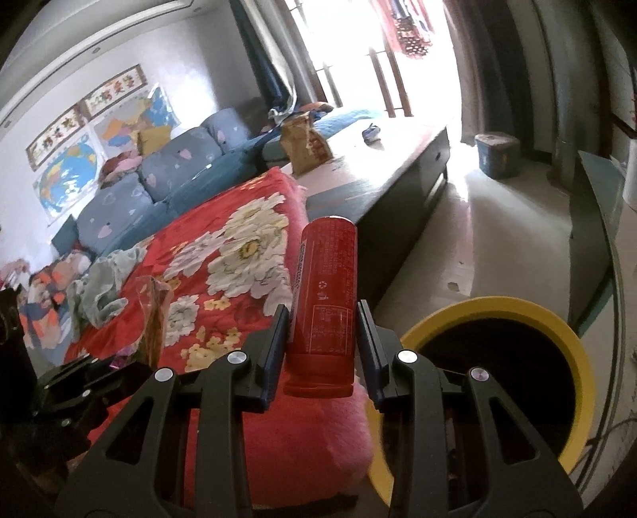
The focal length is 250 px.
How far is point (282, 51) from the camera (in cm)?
202.0
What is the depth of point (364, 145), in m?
1.099
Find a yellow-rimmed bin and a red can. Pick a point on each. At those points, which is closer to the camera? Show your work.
Yellow-rimmed bin: pixel (512, 315), depth ≈ 22.0 cm
Red can: pixel (324, 307), depth ≈ 10.7 cm
Compare the depths: 10.7 < 22.0
Closer: red can
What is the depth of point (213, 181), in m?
1.940
